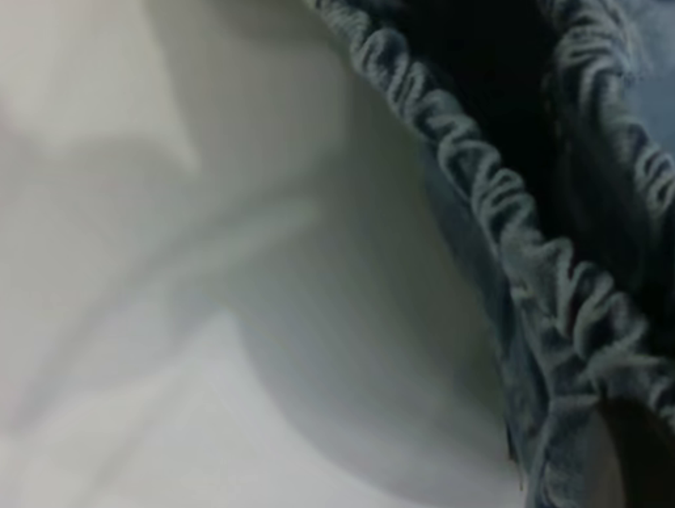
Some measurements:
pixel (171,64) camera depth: 20.8 centimeters
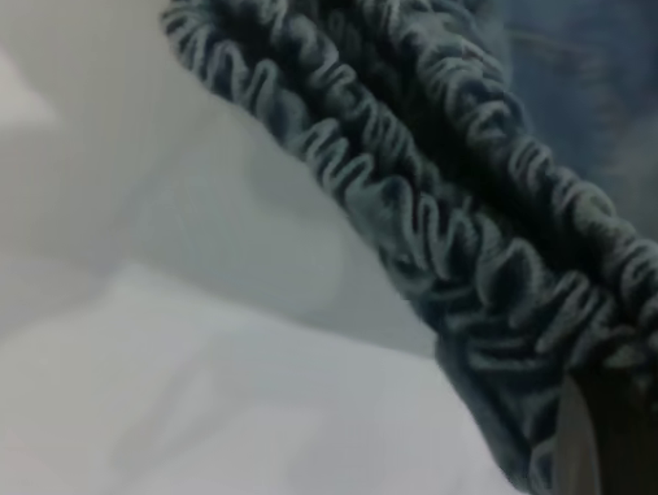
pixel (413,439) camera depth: 37.5 centimeters
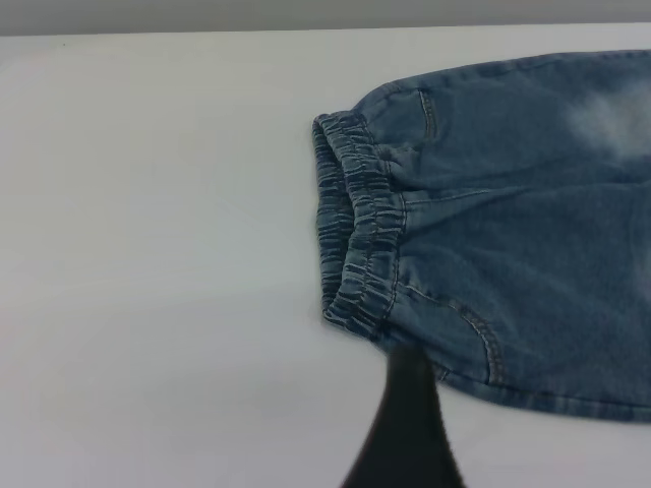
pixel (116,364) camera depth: 47.3 centimeters
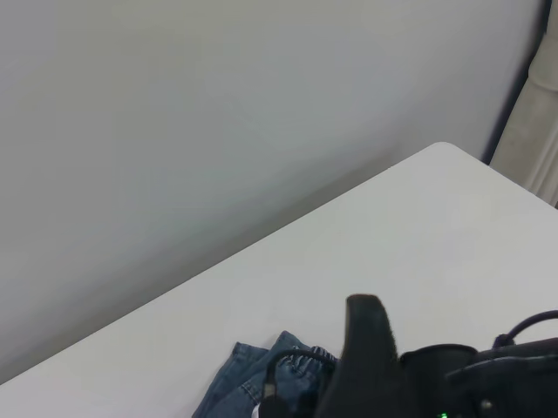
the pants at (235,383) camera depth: 65.4 centimeters
